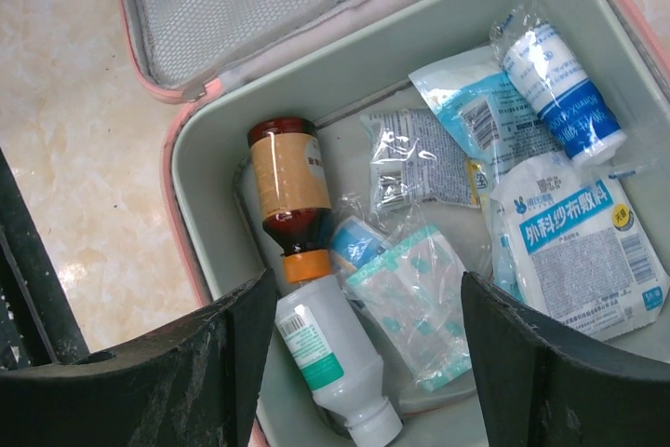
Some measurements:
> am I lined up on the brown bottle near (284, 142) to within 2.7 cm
no
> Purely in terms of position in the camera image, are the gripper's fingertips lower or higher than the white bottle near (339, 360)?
higher
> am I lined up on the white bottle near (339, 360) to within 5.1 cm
no
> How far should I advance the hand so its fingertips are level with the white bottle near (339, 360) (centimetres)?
0.7 cm
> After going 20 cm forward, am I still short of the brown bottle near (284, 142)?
no
